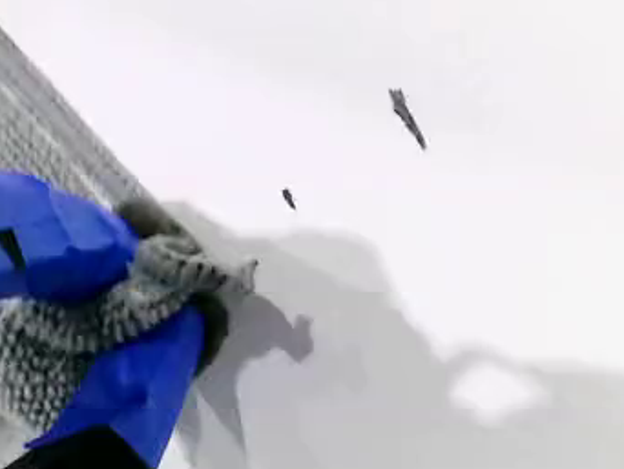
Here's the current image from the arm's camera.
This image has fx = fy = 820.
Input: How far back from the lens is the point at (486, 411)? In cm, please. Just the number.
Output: 12.9
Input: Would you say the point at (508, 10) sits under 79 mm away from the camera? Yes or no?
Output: No.
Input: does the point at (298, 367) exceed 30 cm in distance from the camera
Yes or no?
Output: No.
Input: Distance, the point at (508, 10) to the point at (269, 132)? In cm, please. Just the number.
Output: 4.2
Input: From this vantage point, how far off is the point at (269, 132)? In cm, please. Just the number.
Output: 13.5
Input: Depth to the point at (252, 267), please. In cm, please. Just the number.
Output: 14.1
